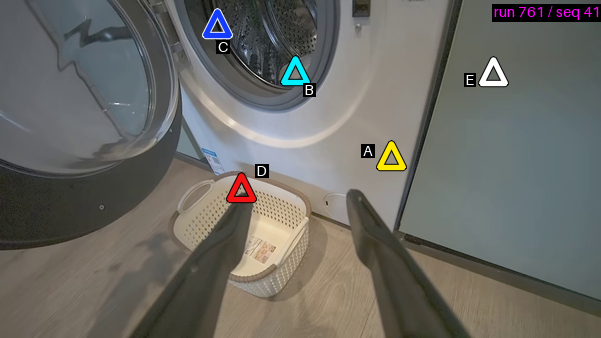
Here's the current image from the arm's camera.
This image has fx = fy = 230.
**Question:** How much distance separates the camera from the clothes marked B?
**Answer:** 22.5 inches

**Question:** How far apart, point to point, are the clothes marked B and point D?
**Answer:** 13.2 inches

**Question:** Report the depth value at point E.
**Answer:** 9.4 inches

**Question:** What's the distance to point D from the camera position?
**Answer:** 24.8 inches

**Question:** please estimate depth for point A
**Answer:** 14.8 inches

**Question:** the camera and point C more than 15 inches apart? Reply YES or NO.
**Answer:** YES

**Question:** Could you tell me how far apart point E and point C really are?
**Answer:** 20.0 inches

